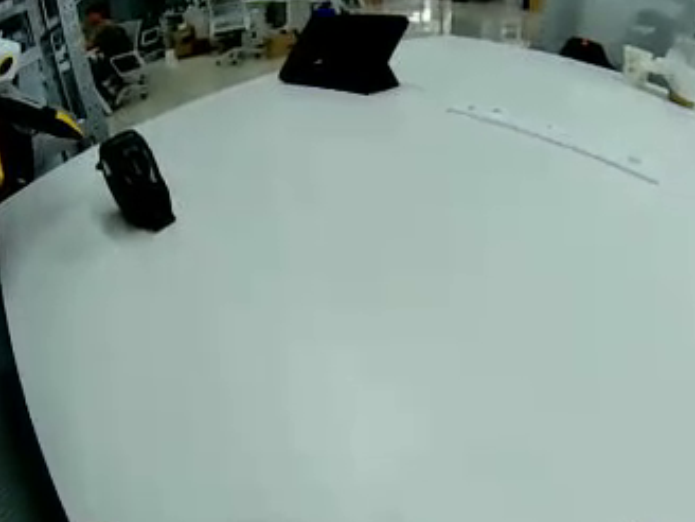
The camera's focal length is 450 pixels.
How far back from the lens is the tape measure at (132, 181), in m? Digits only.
0.397
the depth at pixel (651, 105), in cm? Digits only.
59.3
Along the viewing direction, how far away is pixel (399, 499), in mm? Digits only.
181
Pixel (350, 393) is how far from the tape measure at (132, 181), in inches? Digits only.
12.1
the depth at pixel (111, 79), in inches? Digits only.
147.5
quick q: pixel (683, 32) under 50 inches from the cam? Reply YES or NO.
YES
